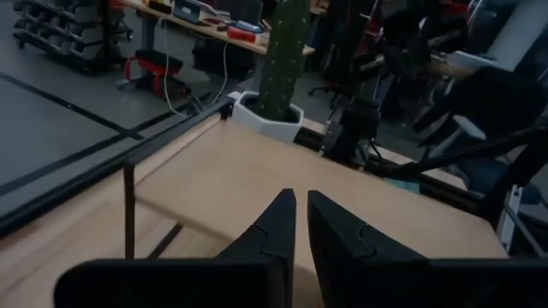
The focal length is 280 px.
So how far away from us is the spot at (296, 75) in this picture, in feet? Leave out the unit. -> 1.7
Measure how much further back the spot at (108, 46) is relative to the cactus at pixel (282, 51). Measure in feet. Leave out the unit. -> 8.5
How far back from the lens is the spot at (271, 141), in feet? Leave out the unit. -> 1.4
What distance separates the spot at (110, 139) from the camera, in feet? Leave out the unit. -> 6.7
Where along the depth axis is the spot at (159, 13), counting from the camera, in feet? Leave out the unit. -> 7.5
Tell me how far into the scene the spot at (20, 115) sits, measured from the camera. Measure in feet. Leave out the unit. -> 6.6
Using depth, how far is the cactus at pixel (282, 51) from the spot at (20, 115), in feet? Leave out the unit. -> 8.0
Give me the direct distance from the spot at (271, 141) to the spot at (296, 75). Measure in feet. Leave out the unit. -> 0.5
